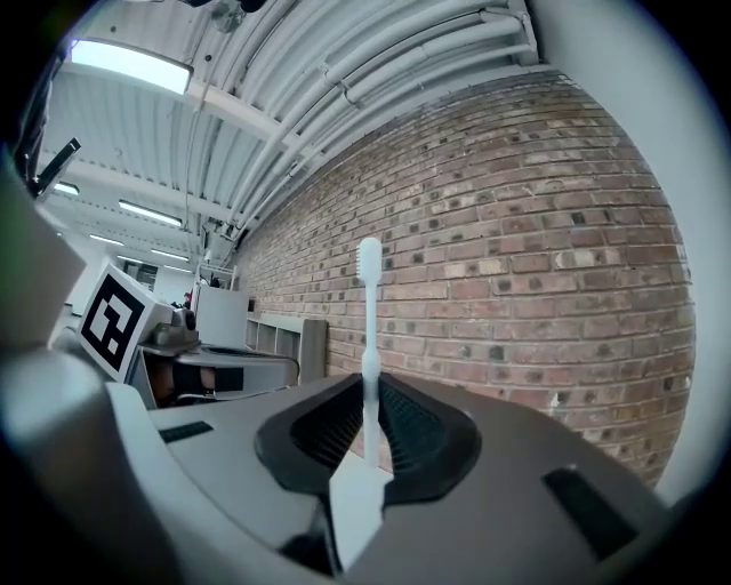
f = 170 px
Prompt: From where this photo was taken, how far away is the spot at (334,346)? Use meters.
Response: 0.757 m

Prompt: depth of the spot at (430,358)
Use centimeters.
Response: 49.2 cm

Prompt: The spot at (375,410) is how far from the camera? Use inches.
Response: 4.2 in

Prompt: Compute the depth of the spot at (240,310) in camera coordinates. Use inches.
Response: 57.7 in

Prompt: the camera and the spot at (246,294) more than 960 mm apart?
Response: yes

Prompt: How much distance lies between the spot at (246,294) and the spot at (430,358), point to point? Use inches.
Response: 69.3 in

